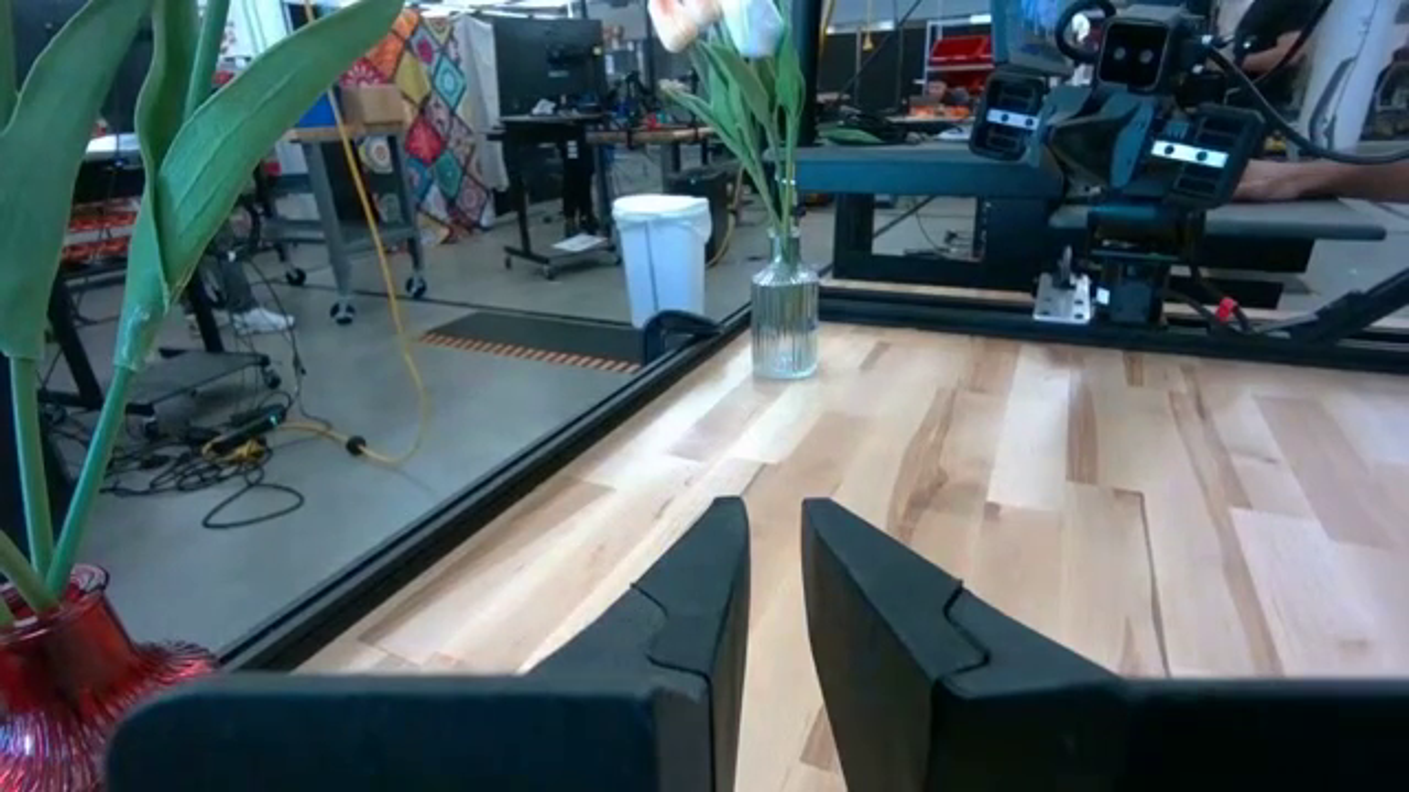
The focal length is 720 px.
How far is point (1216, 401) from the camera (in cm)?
54.9
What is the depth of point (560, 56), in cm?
430.8
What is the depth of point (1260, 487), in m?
0.434
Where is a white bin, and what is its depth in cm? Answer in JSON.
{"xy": [661, 256], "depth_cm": 325.7}
